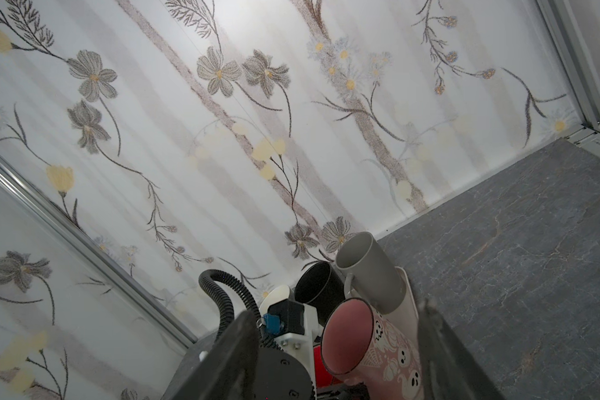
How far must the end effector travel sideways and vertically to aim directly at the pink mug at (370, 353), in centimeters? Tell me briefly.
Roughly 4.4 centimeters to the right and 26.2 centimeters down.
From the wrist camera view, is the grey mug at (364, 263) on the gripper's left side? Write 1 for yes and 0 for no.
0
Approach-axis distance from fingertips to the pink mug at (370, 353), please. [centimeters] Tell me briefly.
The pink mug at (370, 353) is 15.9 centimeters ahead.
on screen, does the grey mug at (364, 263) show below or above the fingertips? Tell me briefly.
In the photo, the grey mug at (364, 263) is above the fingertips.
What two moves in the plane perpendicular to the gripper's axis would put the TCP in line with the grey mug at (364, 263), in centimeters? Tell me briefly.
You'd move 5.1 centimeters to the right and 27.2 centimeters down.
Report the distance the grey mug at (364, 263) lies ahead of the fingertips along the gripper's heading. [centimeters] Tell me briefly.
Around 30.5 centimeters to go.
